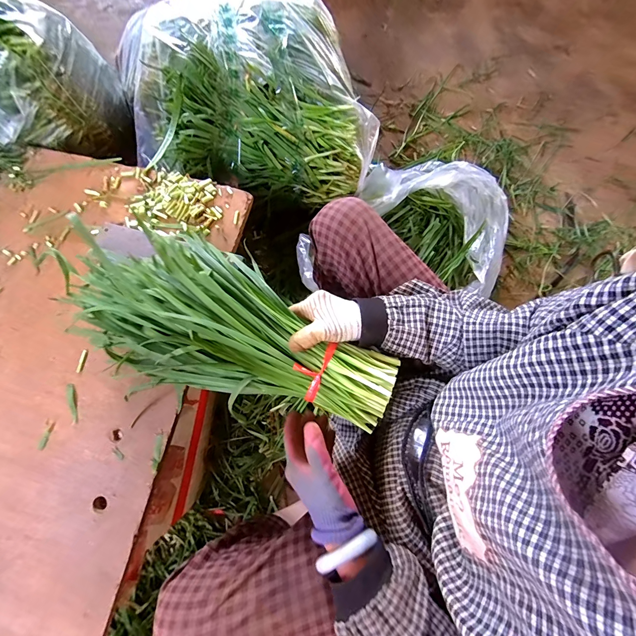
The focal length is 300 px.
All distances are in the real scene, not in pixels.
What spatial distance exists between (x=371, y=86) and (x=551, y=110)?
60.0 centimetres

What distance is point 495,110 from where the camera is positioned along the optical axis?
3.303ft

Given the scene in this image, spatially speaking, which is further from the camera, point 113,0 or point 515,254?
point 113,0

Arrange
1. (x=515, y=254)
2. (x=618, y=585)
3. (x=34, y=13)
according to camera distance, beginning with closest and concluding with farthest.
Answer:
(x=618, y=585), (x=34, y=13), (x=515, y=254)

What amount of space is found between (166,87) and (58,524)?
32.48 inches

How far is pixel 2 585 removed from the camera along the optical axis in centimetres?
43.9

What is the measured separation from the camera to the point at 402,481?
36.4 cm

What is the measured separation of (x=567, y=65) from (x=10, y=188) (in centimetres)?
165.3

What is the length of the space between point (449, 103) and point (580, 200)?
1.700ft

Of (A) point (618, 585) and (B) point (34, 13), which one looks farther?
(B) point (34, 13)

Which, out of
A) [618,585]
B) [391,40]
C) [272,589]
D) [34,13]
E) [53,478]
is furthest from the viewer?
[391,40]

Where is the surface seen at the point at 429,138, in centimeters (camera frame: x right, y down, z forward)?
(36.1, -58.1, 98.8)

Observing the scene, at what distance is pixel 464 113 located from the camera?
1.02m

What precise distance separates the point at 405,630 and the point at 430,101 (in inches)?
50.94

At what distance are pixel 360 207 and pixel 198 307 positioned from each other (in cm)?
26.9

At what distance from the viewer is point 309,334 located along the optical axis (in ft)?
1.18

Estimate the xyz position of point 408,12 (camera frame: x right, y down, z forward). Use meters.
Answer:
(0.336, -1.134, 1.133)

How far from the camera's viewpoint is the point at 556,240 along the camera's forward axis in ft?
2.94

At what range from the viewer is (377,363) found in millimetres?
375

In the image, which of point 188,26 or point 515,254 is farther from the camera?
point 515,254

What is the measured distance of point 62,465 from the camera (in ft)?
1.52

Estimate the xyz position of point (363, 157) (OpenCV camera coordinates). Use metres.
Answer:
(0.107, -0.377, 0.718)

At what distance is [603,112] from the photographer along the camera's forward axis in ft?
3.26
